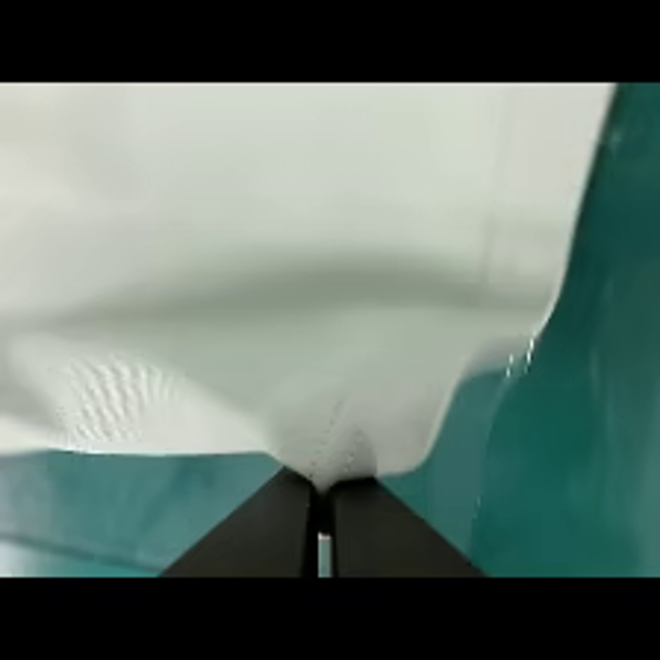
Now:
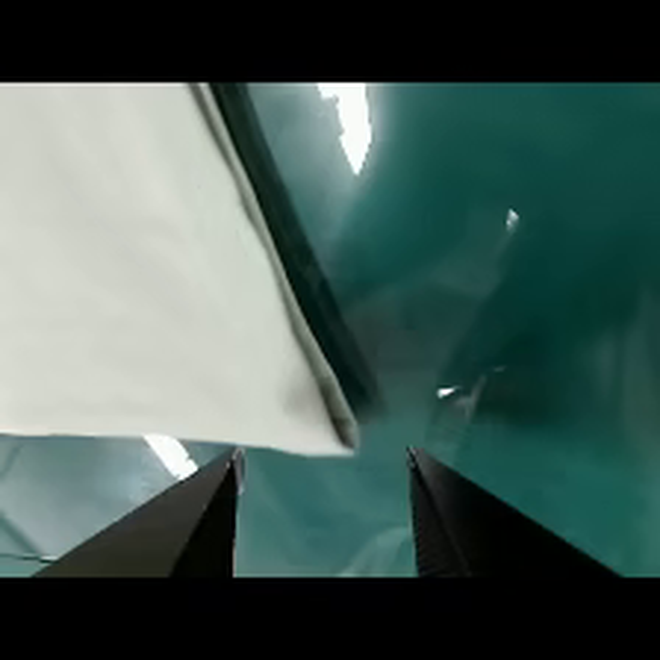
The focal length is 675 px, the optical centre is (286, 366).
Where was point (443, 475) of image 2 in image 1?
on the gripper
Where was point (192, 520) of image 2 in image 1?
on the gripper
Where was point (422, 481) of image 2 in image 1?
on the gripper
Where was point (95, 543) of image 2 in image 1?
on the gripper
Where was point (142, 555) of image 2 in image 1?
on the gripper
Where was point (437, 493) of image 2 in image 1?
on the gripper
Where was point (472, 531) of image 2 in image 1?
on the gripper
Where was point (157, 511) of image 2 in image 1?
on the gripper
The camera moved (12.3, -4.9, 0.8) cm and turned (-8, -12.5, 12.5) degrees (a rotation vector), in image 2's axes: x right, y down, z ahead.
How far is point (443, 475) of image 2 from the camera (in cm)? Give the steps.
In image 1: it moves with the camera, so can't triangulate
Estimated depth ≈ 15.3 cm
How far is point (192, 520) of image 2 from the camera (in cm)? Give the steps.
In image 1: it moves with the camera, so can't triangulate
Estimated depth ≈ 12.3 cm
